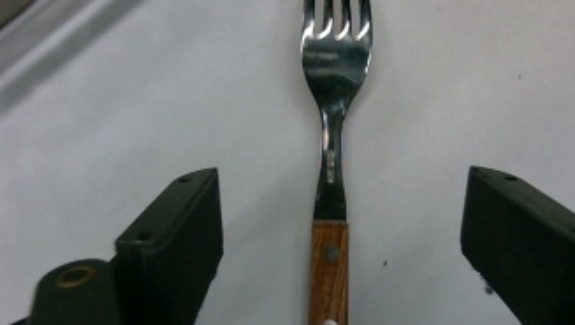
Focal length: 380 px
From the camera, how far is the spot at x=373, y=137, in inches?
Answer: It's roughly 5.8 in from the lens.
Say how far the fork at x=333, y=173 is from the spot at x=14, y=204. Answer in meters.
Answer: I'd say 0.118 m.
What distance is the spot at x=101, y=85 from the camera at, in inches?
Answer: I'd say 5.8 in.
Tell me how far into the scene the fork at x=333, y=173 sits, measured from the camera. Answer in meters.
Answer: Approximately 0.142 m.
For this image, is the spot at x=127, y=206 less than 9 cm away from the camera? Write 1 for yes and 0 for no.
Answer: 0
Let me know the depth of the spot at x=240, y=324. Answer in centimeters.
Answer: Estimated at 14.5 cm.
